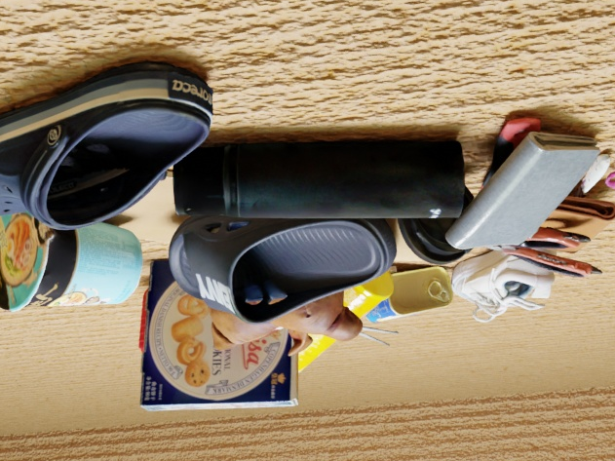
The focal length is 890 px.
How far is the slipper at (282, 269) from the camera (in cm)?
86.4
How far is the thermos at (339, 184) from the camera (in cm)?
78.2
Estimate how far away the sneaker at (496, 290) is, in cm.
115.7
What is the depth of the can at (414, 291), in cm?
122.5
